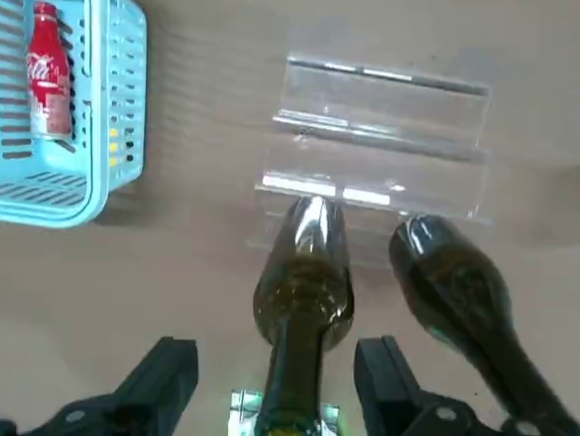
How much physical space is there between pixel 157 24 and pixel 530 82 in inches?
21.37

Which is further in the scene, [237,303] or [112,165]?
[237,303]

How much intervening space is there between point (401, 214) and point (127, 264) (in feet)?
1.52

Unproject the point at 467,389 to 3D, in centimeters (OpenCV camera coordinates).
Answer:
(31.4, 30.4, 65.8)

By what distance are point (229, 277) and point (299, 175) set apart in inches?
8.26

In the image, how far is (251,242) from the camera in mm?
630

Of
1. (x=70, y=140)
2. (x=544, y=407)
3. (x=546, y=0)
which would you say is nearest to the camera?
(x=544, y=407)

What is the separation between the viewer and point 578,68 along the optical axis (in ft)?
1.71

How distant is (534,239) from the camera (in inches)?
22.99

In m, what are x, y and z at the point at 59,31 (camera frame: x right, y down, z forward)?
(-0.338, -0.274, 0.576)

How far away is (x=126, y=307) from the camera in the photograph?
681mm

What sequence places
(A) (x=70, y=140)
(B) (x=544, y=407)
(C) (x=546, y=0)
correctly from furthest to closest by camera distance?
(A) (x=70, y=140) > (C) (x=546, y=0) > (B) (x=544, y=407)

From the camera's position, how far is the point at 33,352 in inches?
28.48

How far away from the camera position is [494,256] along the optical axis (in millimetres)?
596

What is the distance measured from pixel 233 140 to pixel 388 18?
281mm

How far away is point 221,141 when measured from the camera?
0.59 metres

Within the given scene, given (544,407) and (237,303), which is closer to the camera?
(544,407)

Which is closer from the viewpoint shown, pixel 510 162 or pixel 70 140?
pixel 510 162

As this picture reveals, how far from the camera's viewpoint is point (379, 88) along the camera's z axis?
555 mm

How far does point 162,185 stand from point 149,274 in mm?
159

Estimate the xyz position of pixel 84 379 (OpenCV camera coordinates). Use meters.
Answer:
(-0.388, 0.306, 0.728)

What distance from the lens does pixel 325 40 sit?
1.791 feet

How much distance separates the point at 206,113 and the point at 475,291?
1.496 feet
